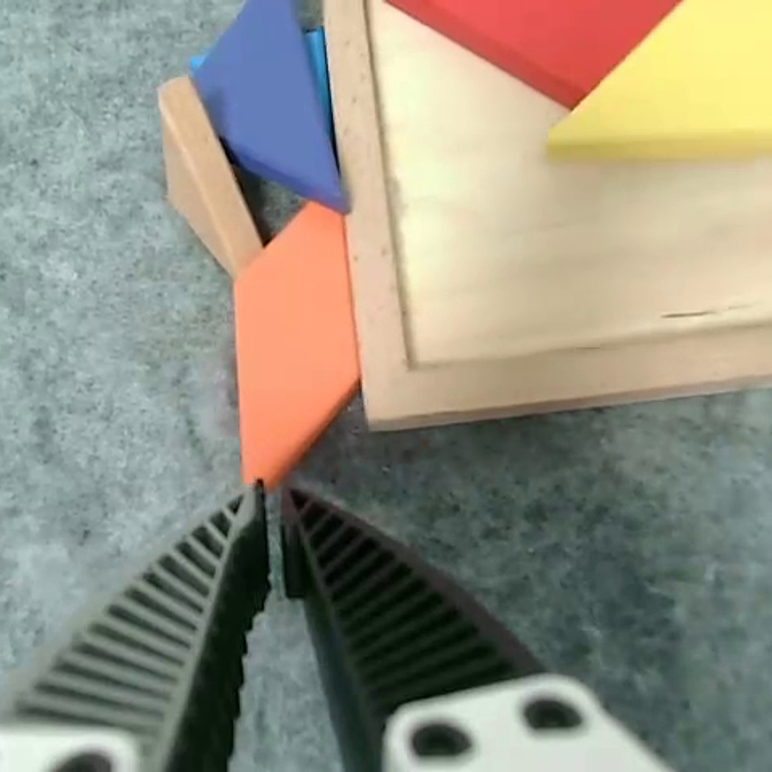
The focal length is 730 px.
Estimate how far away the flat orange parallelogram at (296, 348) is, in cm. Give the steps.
Real size ≈ 4.7 cm
Endpoints: (292, 220), (301, 456)
Size in the image = √((301 − 292)² + (456 − 220)²) = 236 px
Distance from the camera = focal length × real size ÷ size in the image = 730 × 4.7 ÷ 236 = 14.5 cm
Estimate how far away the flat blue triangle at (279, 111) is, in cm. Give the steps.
Real size ≈ 2.2 cm
Endpoints: (215, 128), (319, 101)
Size in the image = √((319 − 215)² + (128 − 101)²) = 107 px
Distance from the camera = focal length × real size ÷ size in the image = 730 × 2.2 ÷ 107 = 15.0 cm
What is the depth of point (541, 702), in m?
0.07
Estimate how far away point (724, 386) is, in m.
0.13
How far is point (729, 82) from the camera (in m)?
0.14
